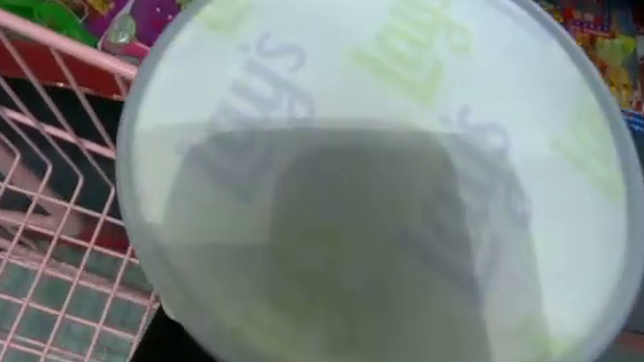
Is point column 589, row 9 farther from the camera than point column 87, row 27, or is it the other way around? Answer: point column 589, row 9
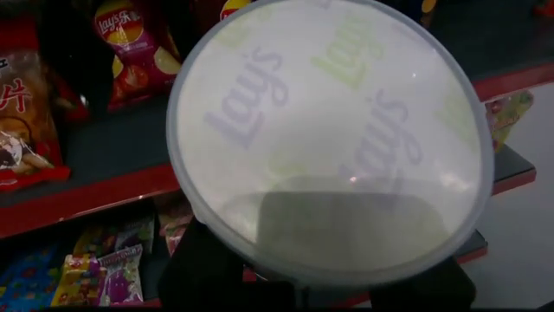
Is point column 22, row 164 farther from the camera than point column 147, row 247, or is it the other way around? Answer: point column 147, row 247
